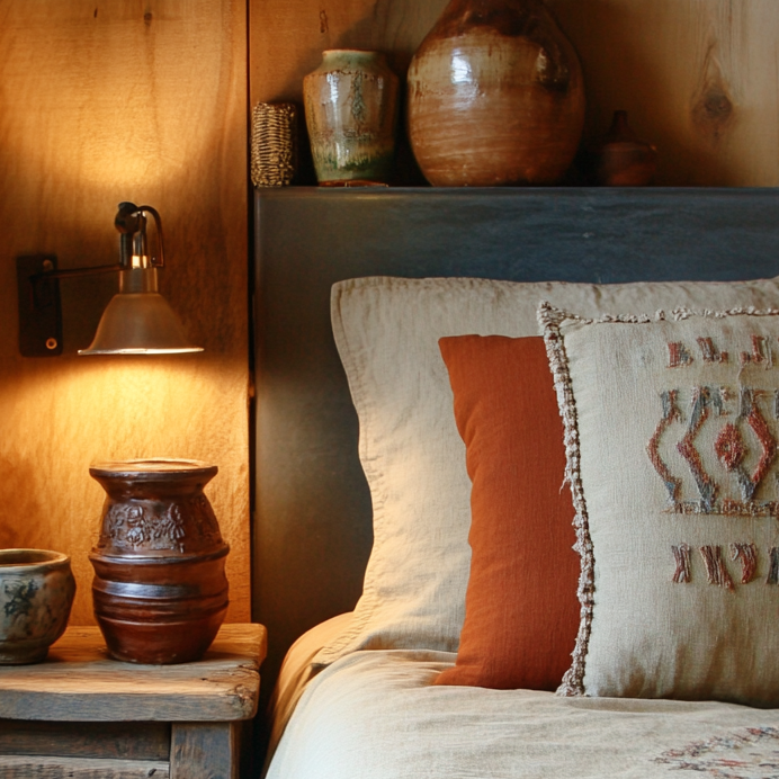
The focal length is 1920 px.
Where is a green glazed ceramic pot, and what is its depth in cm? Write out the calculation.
Location: (351, 116)
Edge pixels: (351, 50), (351, 179)
Span in pixels = 179 − 50 = 129 px
Real span ≈ 17.4 cm
Depth = focal length × real span ÷ span in pixels = 1920 × 17.4 ÷ 129 = 259.0 cm
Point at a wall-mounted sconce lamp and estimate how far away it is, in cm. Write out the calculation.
Location: (121, 311)
Edge pixels: (19, 311), (158, 288)
Span in pixels = √((158 − 19)² + (311 − 288)²) = 141 px
Real span ≈ 18.0 cm
Depth = focal length × real span ÷ span in pixels = 1920 × 18.0 ÷ 141 = 245.1 cm
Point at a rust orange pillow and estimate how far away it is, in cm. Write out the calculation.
Location: (512, 518)
Edge pixels: (503, 340), (525, 688)
Span in pixels = √((525 − 503)² + (688 − 340)²) = 349 px
Real span ≈ 40.7 cm
Depth = focal length × real span ÷ span in pixels = 1920 × 40.7 ÷ 349 = 223.9 cm
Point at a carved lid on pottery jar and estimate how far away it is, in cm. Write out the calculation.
Location: (151, 473)
Edge pixels: (93, 476), (217, 469)
Span in pixels = √((217 − 93)² + (476 − 469)²) = 124 px
Real span ≈ 15.7 cm
Depth = focal length × real span ÷ span in pixels = 1920 × 15.7 ÷ 124 = 243.1 cm
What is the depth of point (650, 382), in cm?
216.1
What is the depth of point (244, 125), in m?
2.63
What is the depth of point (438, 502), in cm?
241.8
